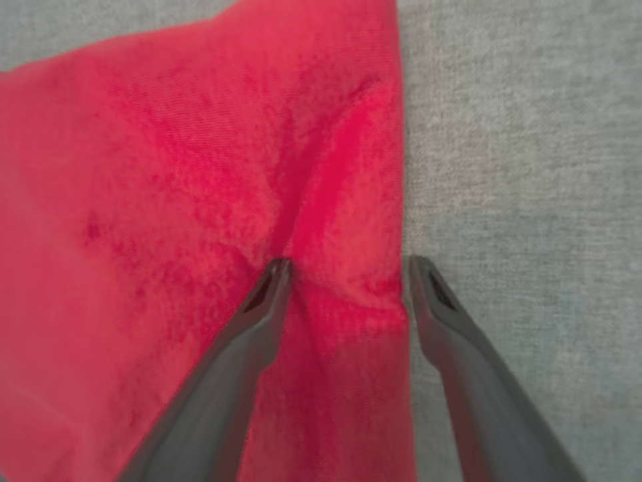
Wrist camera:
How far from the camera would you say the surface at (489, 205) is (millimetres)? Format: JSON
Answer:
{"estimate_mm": 86}
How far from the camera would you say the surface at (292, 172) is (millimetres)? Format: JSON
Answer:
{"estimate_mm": 104}
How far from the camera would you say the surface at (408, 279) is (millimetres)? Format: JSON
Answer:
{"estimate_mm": 97}
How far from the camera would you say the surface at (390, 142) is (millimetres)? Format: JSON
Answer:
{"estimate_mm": 90}
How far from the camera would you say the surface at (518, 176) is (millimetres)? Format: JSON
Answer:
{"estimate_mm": 83}
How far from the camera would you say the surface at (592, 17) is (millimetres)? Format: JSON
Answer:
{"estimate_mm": 74}
